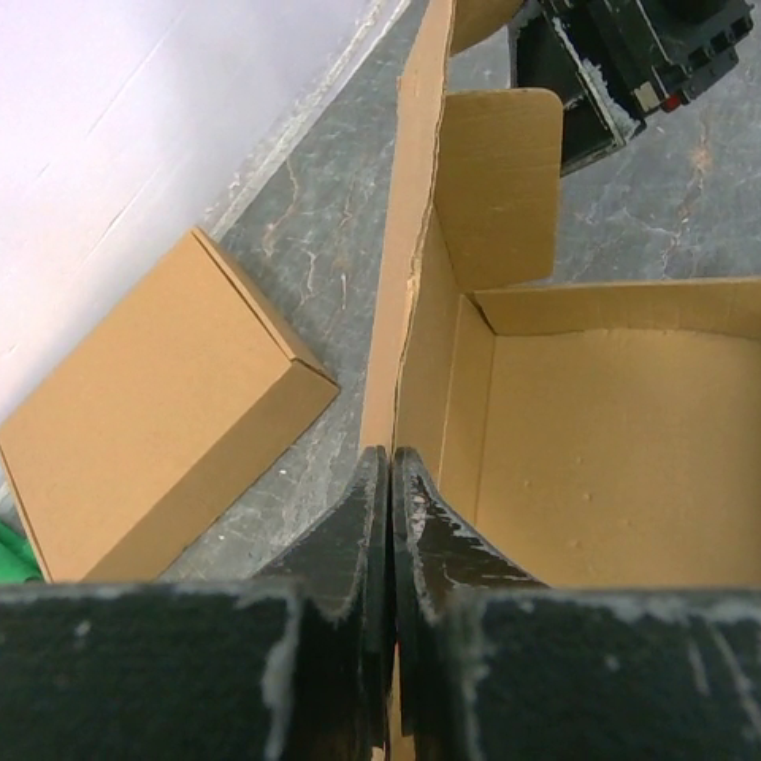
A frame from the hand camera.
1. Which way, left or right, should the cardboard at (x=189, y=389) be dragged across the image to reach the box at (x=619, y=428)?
right
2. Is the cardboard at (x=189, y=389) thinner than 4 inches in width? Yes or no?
no
